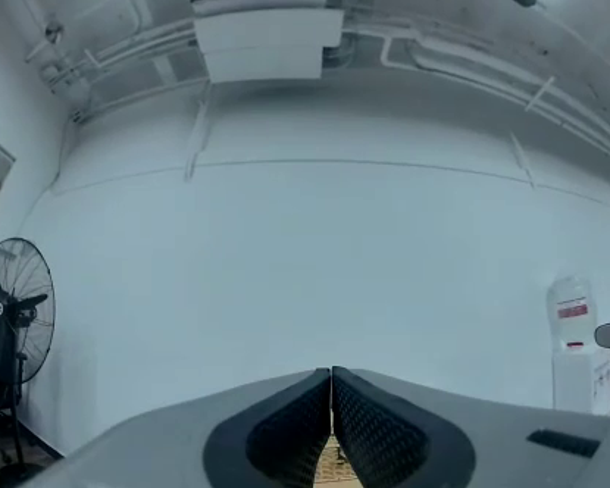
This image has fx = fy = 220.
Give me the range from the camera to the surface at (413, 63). Roughly 119.7 centimetres.
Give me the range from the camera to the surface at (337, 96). Roughly 162.4 centimetres.
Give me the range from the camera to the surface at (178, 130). Roughly 150.9 centimetres.
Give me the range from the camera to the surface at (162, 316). Roughly 98.8 centimetres.
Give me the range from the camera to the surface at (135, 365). Roughly 89.1 centimetres.
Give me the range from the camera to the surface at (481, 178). Roughly 129.2 centimetres.
